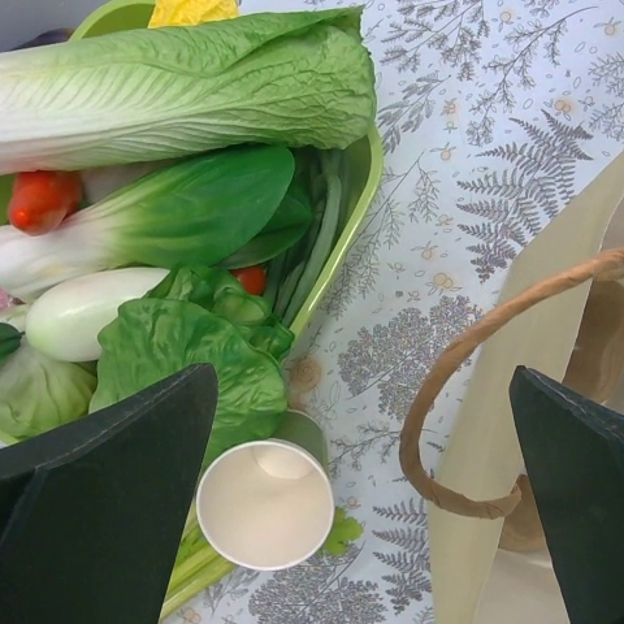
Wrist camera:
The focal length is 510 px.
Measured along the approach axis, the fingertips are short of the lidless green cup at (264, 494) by 6.3 cm.
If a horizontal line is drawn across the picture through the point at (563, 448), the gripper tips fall above it.
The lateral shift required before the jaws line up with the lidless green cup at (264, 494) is 7.9 cm left.
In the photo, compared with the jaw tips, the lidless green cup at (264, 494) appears lower.
